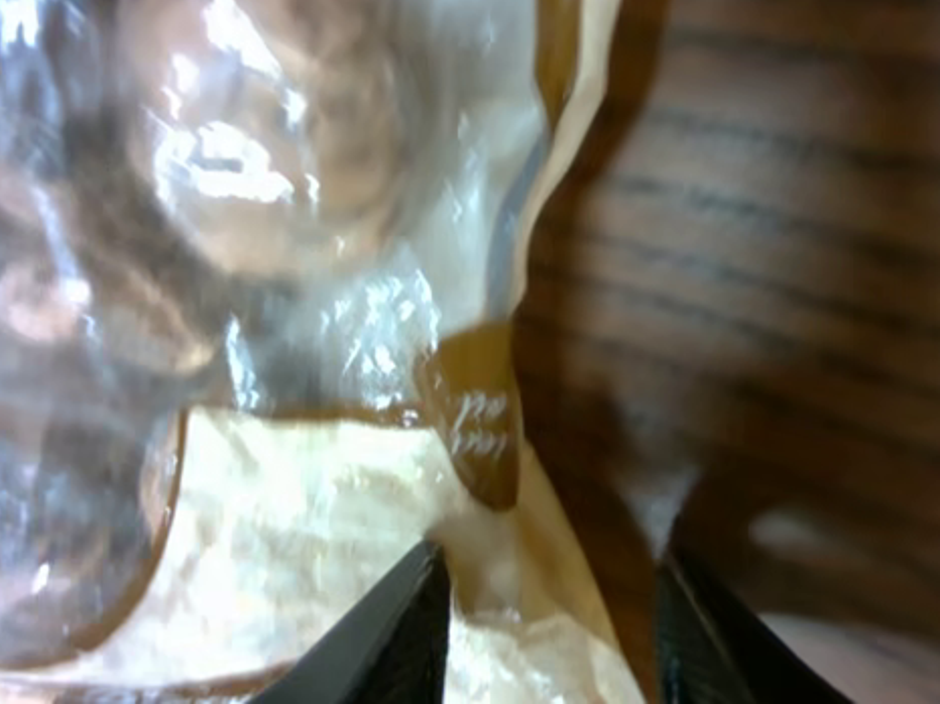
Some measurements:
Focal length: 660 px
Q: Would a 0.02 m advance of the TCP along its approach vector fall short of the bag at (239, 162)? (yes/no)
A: yes
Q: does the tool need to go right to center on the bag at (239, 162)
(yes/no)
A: no
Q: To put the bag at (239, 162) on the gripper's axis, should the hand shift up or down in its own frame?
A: up
